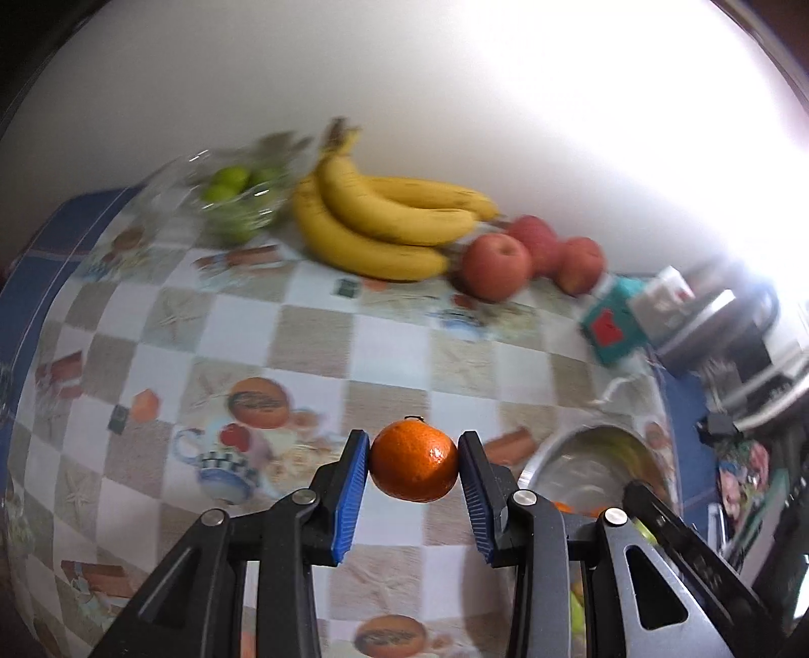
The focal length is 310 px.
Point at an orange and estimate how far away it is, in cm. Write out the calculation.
Location: (414, 460)
Endpoints: (375, 437), (452, 487)
Span in pixels = √((452 - 375)² + (487 - 437)²) = 92 px
Physical span ≈ 3.4 cm
Distance = focal length · physical span / span in pixels = 310 · 3.4 / 92 = 11.5 cm
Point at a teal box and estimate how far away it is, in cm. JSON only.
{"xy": [611, 327], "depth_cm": 31.0}
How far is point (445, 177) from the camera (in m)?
0.343
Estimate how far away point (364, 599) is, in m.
0.166
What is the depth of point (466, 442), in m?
0.111
